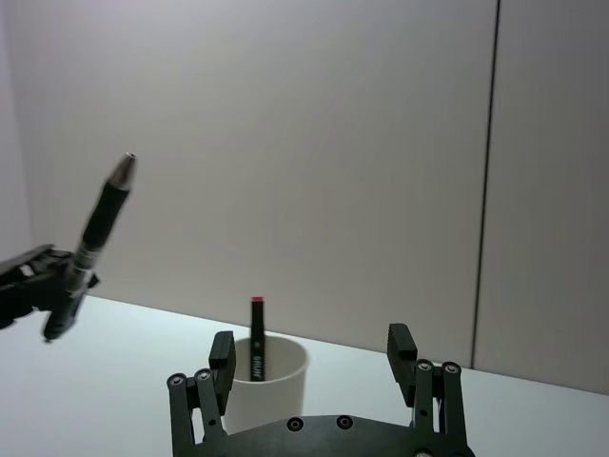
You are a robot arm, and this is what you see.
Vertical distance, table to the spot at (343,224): 19.3 centimetres
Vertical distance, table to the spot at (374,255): 15.0 centimetres
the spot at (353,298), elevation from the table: 7.8 centimetres
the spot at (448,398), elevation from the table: 22.3 centimetres
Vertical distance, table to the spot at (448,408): 22.2 centimetres
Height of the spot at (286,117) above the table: 35.4 centimetres
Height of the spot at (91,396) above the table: 0.0 centimetres
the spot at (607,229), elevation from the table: 21.0 centimetres
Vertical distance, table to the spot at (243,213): 20.2 centimetres
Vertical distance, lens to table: 29.5 centimetres
